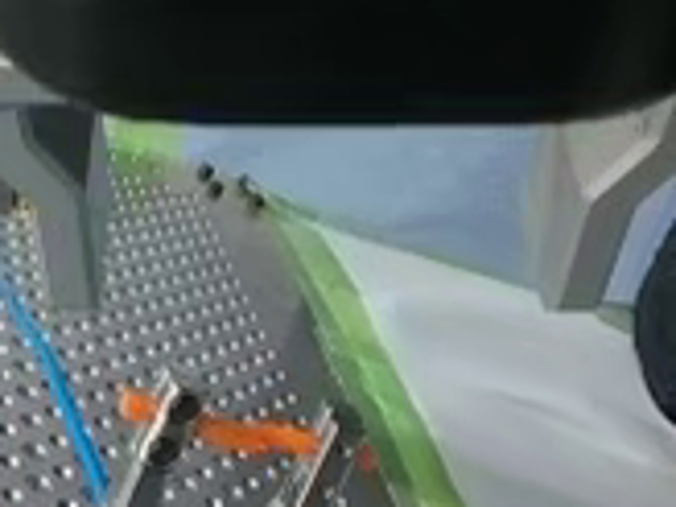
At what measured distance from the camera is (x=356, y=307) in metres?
0.73

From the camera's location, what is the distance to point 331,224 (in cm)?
88.1

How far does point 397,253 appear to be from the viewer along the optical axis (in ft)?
2.88

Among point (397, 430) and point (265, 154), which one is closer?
point (397, 430)

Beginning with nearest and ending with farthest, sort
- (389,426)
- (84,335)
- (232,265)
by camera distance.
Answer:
(84,335), (389,426), (232,265)

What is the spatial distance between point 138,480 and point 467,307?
66.8cm

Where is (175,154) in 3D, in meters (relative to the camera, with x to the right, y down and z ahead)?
(-0.112, -0.068, 0.857)

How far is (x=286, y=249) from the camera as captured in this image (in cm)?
77.2

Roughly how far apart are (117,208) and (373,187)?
0.33m

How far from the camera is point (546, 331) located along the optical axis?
867 millimetres

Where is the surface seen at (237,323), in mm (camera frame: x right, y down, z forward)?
(-51, 36, 636)

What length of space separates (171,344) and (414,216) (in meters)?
0.45

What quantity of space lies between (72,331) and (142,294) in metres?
0.07

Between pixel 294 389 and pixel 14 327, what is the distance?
0.14 m

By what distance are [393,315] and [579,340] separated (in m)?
0.20

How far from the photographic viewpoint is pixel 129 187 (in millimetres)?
754

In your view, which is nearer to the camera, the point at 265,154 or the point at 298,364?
the point at 298,364

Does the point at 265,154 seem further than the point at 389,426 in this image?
Yes

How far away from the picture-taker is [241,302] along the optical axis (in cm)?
66.1

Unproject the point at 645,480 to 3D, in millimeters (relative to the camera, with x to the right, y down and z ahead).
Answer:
(169, 126, 718)

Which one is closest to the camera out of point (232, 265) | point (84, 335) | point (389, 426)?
point (84, 335)

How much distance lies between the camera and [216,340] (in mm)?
609

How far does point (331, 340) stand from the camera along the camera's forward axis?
0.67 m
